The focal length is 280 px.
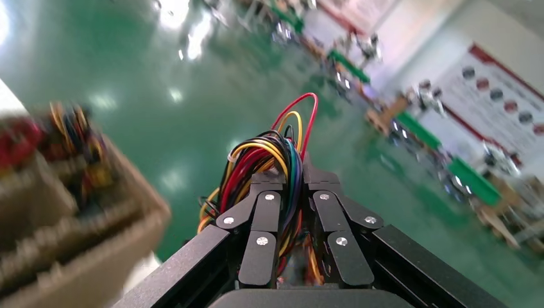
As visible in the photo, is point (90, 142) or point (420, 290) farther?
point (90, 142)

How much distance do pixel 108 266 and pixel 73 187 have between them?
5.95 inches

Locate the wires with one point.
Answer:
(269, 154)

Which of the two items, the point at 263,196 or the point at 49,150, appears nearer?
the point at 263,196

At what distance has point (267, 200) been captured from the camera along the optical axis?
0.113 m

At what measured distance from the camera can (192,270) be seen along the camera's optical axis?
0.254ft

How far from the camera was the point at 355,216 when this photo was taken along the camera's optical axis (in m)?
0.102

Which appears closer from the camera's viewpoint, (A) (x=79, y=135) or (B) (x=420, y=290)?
(B) (x=420, y=290)

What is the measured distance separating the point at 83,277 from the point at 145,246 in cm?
9.8

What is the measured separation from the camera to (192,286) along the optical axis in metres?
0.081

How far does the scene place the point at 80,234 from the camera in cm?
35.4

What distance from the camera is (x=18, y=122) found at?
38.9 cm

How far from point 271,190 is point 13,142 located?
442mm

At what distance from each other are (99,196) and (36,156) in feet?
0.328

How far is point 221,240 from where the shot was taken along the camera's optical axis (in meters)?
0.089

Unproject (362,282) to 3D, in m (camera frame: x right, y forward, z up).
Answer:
(0.023, 0.073, -0.033)

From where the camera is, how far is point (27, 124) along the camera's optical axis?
0.387m

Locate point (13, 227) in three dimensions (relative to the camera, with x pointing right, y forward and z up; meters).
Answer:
(-0.365, 0.389, -0.098)
